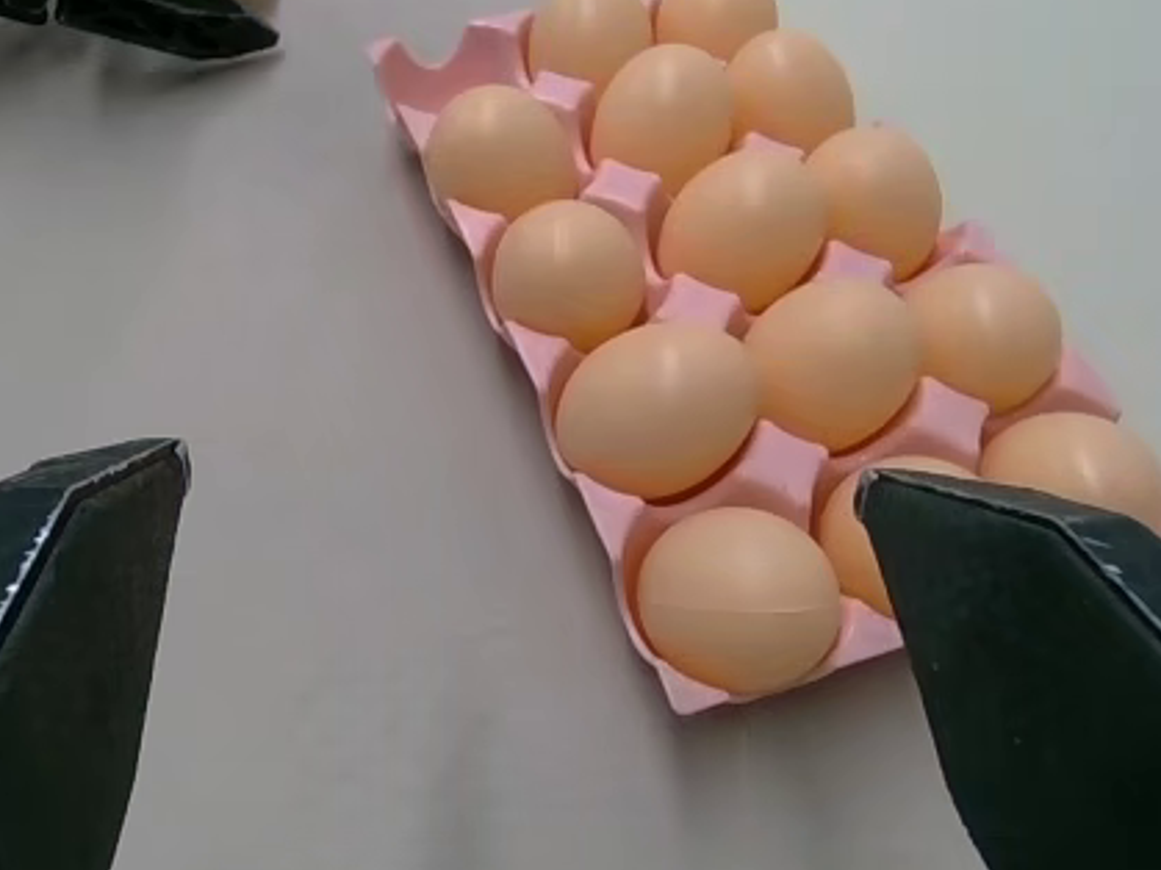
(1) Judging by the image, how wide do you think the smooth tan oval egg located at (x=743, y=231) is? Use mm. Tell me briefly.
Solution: 38 millimetres wide.
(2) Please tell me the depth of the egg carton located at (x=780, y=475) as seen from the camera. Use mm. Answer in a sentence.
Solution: I'd say 242 millimetres.
